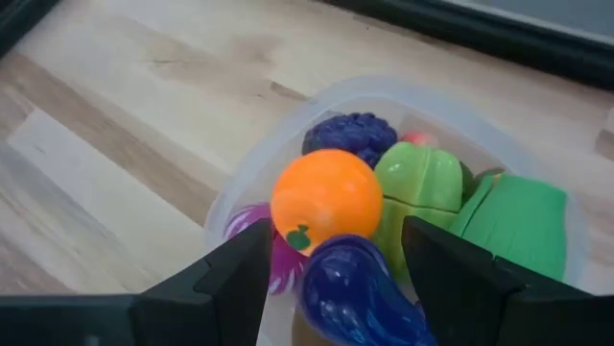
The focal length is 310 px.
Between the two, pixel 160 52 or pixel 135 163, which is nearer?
pixel 135 163

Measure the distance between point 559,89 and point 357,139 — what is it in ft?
0.531

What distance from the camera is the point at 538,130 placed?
0.695 feet

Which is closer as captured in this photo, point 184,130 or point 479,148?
point 479,148

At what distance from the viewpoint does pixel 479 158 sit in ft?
0.696

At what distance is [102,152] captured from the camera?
27.7 centimetres

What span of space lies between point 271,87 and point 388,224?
0.543 ft

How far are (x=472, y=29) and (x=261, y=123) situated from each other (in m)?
0.179

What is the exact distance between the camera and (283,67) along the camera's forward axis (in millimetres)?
274

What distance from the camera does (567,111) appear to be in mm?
213

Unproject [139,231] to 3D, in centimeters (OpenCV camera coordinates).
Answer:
(-13.1, 4.3, 24.1)

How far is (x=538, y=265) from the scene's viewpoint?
12.8cm

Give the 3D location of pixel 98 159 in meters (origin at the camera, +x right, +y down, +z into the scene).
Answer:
(-0.187, -0.014, 0.275)

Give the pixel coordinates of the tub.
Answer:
(289, 163)

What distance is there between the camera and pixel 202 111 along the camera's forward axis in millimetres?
273

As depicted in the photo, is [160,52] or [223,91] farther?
[160,52]

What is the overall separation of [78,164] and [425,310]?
0.308m

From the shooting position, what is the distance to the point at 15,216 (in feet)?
0.880
